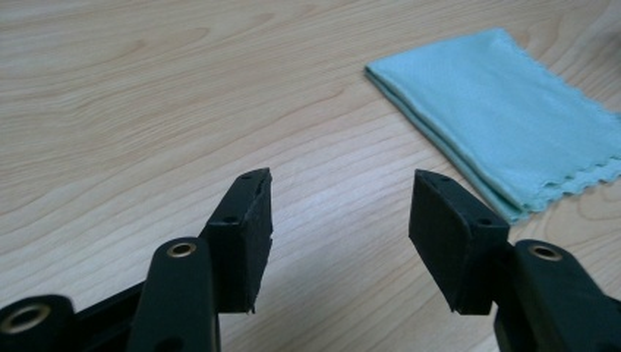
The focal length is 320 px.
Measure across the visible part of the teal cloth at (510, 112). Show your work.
Actual size ≈ 13.3 cm
Edges: (441, 41), (583, 188)
Size in pixels = sqrt((583 - 441)^2 + (188 - 41)^2) = 204 px
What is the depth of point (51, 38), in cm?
19.5
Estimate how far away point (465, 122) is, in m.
0.19
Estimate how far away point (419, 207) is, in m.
0.09
